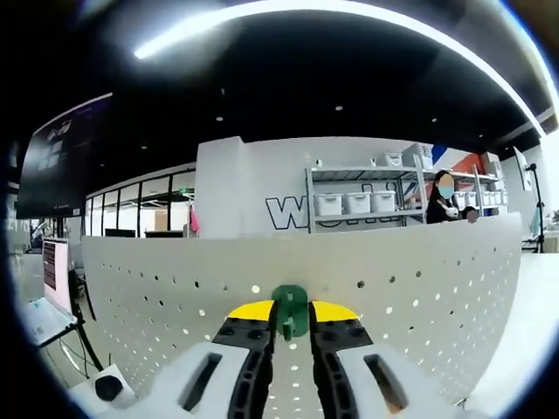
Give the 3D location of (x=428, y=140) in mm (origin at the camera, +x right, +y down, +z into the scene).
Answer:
(2641, -1433, 2609)

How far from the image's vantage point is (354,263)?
12.1 cm

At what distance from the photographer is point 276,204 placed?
8.733 feet

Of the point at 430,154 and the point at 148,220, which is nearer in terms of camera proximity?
the point at 430,154

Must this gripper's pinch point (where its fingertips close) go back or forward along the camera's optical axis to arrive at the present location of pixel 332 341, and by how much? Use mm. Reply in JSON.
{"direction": "back", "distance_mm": 62}

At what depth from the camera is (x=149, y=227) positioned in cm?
335.1

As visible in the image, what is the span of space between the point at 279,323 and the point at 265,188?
103.29 inches

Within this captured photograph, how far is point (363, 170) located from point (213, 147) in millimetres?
2263

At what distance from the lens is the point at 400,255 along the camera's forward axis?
0.389ft

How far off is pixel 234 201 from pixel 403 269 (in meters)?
2.58

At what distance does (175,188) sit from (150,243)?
401.5cm

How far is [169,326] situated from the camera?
12.9 centimetres

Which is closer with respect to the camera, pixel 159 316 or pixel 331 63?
pixel 159 316

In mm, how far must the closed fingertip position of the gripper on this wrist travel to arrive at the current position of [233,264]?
56

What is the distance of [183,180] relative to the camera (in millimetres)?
3376

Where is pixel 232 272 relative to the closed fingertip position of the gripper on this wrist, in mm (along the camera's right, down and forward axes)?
(-54, -12, 0)

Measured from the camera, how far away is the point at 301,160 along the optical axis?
2702 millimetres

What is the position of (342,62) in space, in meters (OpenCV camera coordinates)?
(0.564, -1.651, 1.437)

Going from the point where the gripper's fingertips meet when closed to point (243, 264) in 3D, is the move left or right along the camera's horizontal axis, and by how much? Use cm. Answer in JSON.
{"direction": "left", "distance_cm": 4.6}

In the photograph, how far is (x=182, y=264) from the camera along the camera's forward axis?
0.13 meters

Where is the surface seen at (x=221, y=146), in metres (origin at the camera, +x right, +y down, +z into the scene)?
(-1.097, -1.085, 2.646)

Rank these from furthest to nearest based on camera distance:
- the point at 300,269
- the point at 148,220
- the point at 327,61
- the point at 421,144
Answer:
1. the point at 148,220
2. the point at 421,144
3. the point at 327,61
4. the point at 300,269

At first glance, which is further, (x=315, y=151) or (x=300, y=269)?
(x=315, y=151)

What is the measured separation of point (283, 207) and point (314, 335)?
8.506ft

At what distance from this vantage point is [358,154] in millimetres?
2678

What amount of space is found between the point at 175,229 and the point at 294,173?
8.655ft

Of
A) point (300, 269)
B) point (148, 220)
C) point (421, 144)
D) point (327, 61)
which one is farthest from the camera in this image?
point (148, 220)
